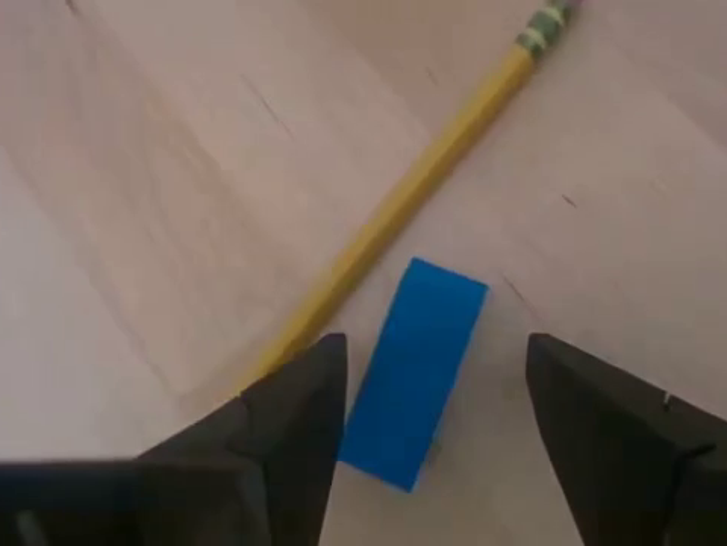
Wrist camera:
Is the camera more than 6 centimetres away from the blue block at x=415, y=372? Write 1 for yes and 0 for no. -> 1
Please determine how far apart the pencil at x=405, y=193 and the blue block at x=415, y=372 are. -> 4.3 centimetres
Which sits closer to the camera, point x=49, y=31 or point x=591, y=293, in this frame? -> point x=591, y=293
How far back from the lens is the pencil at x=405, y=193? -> 12.1 centimetres
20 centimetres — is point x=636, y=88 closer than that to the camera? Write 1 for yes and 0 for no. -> 1
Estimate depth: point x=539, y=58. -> 11.7 centimetres
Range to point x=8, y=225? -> 15.1 centimetres
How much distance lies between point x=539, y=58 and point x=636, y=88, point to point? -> 2.4 centimetres
